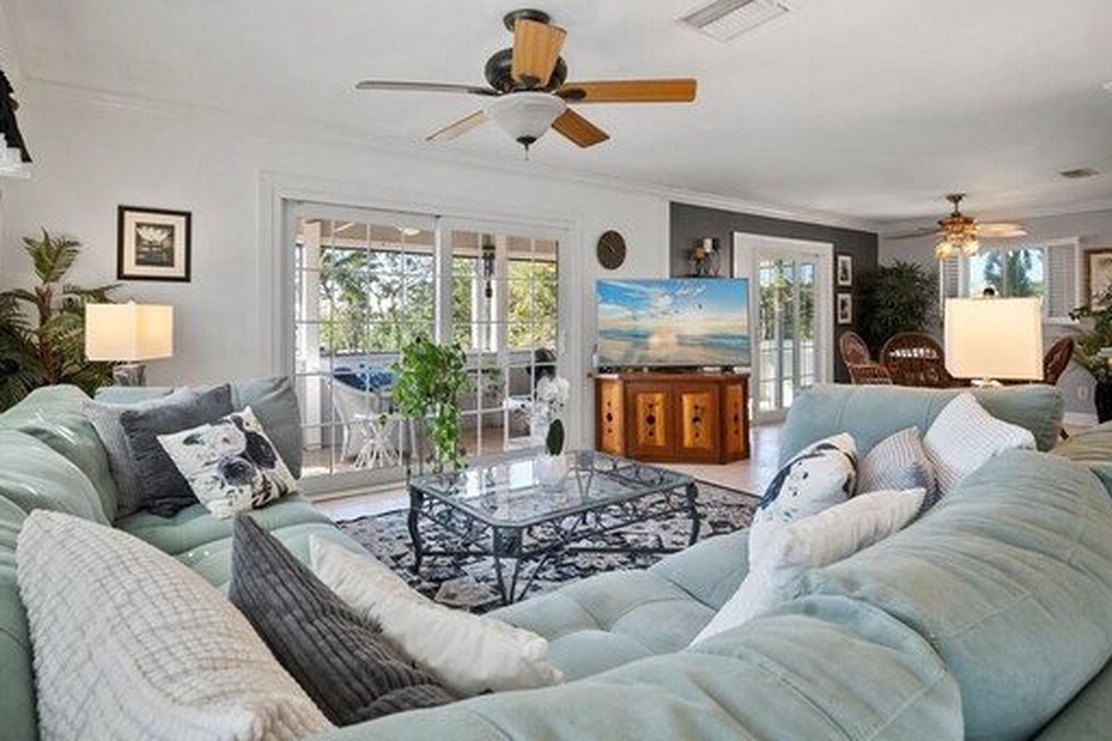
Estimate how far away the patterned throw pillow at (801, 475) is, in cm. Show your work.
Edge pixels: (756, 509), (858, 464)
Real size ~ 27.0 cm
Apparent size = sqrt((858 - 756)**2 + (509 - 464)**2) = 111 px
Focal length ~ 630 px
Distance = focal length * real size / apparent size = 630 * 27.0 / 111 = 153.2 cm
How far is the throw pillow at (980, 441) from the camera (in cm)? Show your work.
Edge pixels: (938, 484), (1033, 434)
Real size ~ 25.8 cm
Apparent size = sqrt((1033 - 938)**2 + (484 - 434)**2) = 107 px
Distance = focal length * real size / apparent size = 630 * 25.8 / 107 = 151.9 cm
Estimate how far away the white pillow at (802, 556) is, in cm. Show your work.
Edge pixels: (691, 642), (926, 499)
Real size ~ 43.7 cm
Apparent size = sqrt((926 - 691)**2 + (642 - 499)**2) = 275 px
Distance = focal length * real size / apparent size = 630 * 43.7 / 275 = 100.1 cm
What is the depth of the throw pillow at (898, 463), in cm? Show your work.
Edge pixels: (922, 435), (922, 509)
Real size ~ 18.4 cm
Apparent size = 509 - 435 = 74 px
Distance = focal length * real size / apparent size = 630 * 18.4 / 74 = 156.6 cm
